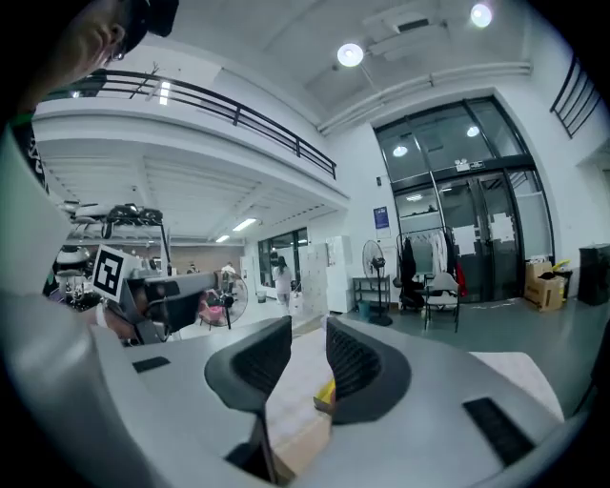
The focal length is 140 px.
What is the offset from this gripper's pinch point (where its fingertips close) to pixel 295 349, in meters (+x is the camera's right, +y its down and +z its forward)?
(-0.063, 0.518, 0.600)

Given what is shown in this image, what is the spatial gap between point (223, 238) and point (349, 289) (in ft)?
15.78

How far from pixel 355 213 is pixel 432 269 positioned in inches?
85.86

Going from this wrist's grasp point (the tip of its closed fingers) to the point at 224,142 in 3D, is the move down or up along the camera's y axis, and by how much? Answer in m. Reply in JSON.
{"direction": "up", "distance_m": 1.331}

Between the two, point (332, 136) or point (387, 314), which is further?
point (332, 136)

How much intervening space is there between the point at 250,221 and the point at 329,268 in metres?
2.28

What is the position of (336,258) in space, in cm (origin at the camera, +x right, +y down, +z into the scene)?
(67.4, 27.2, 335.2)

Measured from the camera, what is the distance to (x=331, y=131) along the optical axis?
3547 millimetres

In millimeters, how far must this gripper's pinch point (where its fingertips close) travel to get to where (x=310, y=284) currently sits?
3777

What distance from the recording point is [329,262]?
3.50 meters

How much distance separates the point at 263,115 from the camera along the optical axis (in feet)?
6.62

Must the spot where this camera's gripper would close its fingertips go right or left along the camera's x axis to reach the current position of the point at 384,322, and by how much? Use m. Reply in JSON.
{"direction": "right", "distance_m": 1.374}

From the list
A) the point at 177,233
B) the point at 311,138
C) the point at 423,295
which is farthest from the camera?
the point at 177,233

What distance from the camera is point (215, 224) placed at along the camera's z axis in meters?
4.37

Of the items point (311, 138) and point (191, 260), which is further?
point (191, 260)

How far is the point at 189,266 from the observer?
4875 millimetres

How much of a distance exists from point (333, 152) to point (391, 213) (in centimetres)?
251.4

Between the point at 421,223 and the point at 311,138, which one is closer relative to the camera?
the point at 421,223

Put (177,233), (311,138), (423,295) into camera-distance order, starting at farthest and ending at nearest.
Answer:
(177,233), (311,138), (423,295)

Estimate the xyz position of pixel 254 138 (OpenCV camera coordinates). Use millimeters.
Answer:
(-721, -1443, 1580)

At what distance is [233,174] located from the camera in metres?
2.11

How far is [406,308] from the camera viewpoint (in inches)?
102.87

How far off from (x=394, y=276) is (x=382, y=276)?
1.479 feet

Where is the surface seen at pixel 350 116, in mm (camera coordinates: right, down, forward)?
(1129, -3528, 3020)

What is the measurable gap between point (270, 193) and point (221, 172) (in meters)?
1.15

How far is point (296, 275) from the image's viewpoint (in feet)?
17.25

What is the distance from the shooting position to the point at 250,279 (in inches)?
228.19
